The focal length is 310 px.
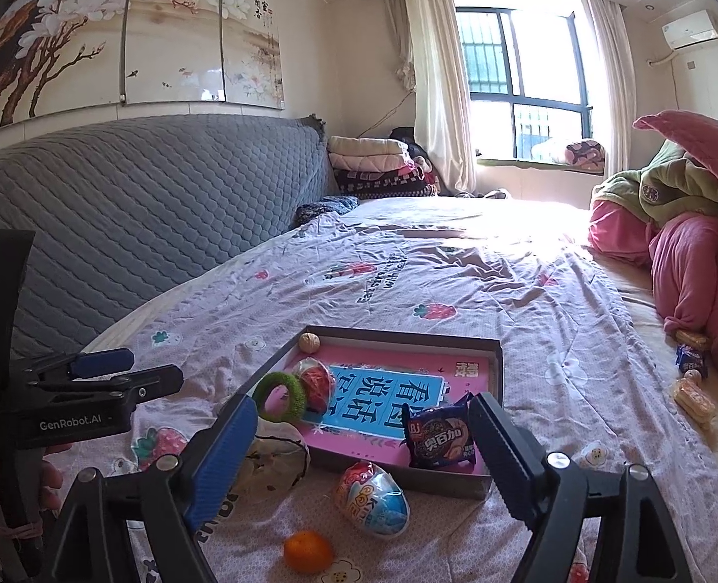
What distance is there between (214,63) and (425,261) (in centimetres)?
143.3

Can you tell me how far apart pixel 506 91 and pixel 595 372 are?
140.10 inches

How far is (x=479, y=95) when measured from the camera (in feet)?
9.095

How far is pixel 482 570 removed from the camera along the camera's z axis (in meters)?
0.151

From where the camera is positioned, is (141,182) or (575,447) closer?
(575,447)

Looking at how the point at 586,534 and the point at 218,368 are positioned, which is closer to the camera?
the point at 586,534

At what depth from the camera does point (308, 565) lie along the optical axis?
0.170 metres

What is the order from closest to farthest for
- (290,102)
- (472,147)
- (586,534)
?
(586,534), (290,102), (472,147)

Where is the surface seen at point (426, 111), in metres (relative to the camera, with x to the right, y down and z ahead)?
(0.569, -1.556, 2.330)

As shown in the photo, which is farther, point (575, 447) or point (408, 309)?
point (408, 309)

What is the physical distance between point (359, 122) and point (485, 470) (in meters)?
2.935

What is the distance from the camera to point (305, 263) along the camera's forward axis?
83.4cm

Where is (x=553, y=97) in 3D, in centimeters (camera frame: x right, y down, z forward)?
(213.2, -222.4, 249.6)

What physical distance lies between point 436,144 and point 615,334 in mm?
2442

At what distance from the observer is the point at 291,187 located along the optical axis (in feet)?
4.847

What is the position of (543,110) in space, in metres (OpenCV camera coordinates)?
(2.034, -2.075, 2.616)

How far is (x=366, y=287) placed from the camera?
2.183 ft

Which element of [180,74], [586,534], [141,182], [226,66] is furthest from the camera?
[226,66]

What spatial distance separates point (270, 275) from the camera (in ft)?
2.560

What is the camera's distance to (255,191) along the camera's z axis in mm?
1224

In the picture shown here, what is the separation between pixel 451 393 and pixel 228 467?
31.7cm

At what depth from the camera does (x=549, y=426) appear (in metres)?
0.277

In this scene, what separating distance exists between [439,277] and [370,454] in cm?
46.2
